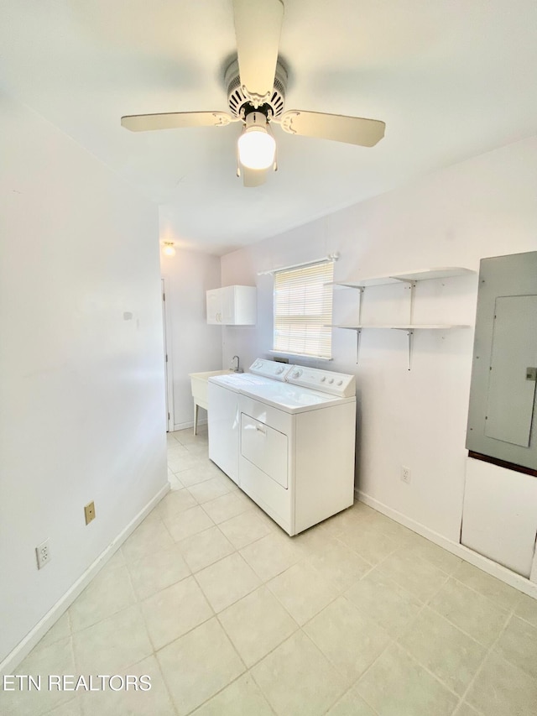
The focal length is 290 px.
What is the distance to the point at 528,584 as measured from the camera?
1.56 m

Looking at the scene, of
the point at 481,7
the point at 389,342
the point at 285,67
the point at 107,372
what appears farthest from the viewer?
the point at 389,342

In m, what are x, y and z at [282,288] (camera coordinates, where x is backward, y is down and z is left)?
(-3.11, -0.75, -0.15)

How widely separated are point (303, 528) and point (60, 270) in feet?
6.98

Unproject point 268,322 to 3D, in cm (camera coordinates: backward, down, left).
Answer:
(-334, -41, 0)

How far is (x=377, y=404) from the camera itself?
7.32 feet

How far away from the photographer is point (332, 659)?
1.26 m

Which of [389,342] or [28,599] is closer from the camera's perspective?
[28,599]

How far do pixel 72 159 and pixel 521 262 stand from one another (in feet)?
7.85

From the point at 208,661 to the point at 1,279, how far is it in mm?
1821

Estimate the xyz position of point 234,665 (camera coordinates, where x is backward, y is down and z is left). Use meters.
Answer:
(-1.24, 1.31, 0.14)

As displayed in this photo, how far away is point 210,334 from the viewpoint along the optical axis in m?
4.18

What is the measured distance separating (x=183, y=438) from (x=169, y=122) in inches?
131

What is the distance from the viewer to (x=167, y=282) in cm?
371

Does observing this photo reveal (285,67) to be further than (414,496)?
No

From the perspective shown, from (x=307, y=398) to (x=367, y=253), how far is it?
3.97 ft

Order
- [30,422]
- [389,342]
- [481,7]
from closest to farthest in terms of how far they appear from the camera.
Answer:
[481,7] → [30,422] → [389,342]

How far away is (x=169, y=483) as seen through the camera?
257 cm

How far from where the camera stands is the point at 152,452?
7.43ft

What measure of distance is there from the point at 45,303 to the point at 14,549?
1.08 meters

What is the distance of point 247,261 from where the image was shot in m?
3.59

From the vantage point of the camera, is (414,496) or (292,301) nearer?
(414,496)

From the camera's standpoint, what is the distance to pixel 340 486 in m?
2.19
